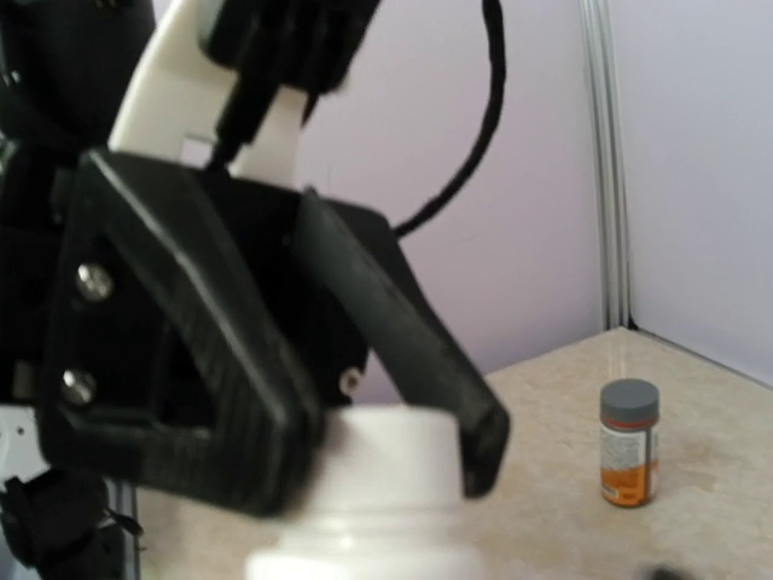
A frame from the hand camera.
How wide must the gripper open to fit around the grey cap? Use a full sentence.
Side to side, the width of the grey cap is about 1.9 inches.
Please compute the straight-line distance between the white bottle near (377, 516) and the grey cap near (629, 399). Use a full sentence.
The 3D distance between the white bottle near (377, 516) and the grey cap near (629, 399) comes to 18.8 inches.
